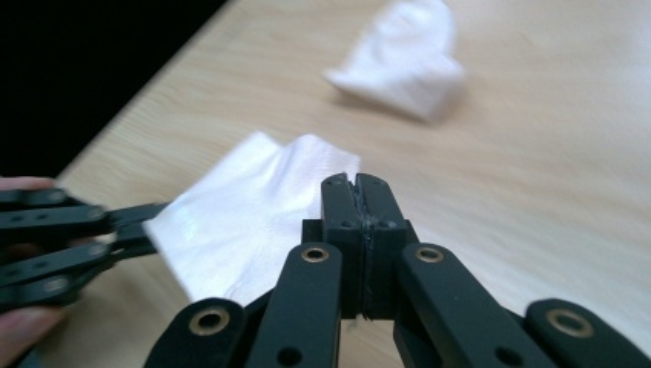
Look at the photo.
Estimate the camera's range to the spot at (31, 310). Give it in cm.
15.2 cm.
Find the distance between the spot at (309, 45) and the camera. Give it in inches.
12.7 in.
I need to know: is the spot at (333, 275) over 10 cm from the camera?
No.
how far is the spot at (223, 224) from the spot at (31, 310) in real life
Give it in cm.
9.6 cm.
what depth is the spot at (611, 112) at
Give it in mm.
163 mm.
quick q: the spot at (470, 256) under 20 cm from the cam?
Yes.
